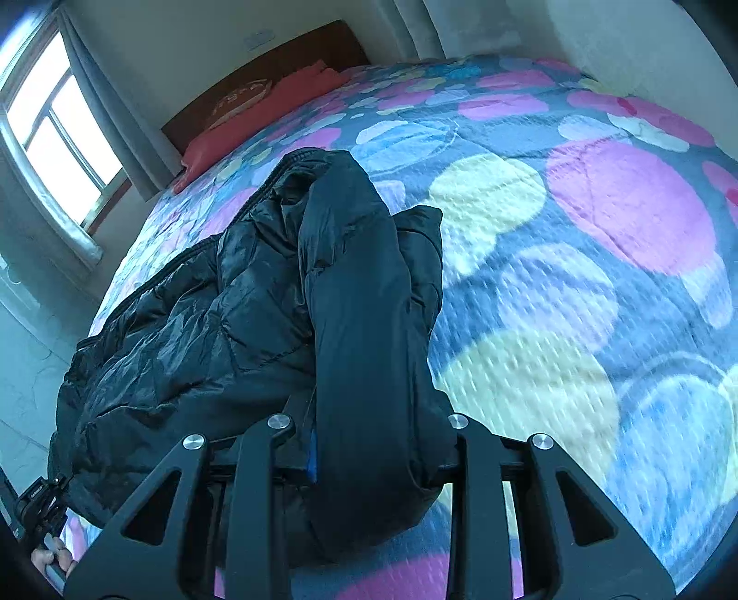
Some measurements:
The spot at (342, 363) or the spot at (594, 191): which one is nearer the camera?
The spot at (342, 363).
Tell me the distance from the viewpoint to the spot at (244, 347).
Approx. 16.1 cm.
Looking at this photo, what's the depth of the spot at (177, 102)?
Approx. 109.0 cm.
